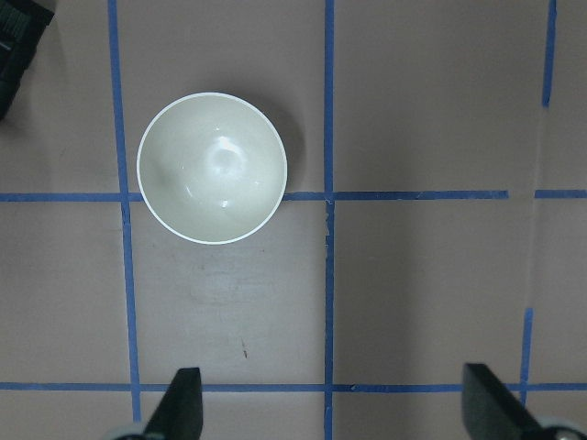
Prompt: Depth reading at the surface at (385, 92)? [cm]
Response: 47.8

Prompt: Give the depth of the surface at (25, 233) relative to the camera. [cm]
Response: 50.6

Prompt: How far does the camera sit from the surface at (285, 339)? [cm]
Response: 52.2

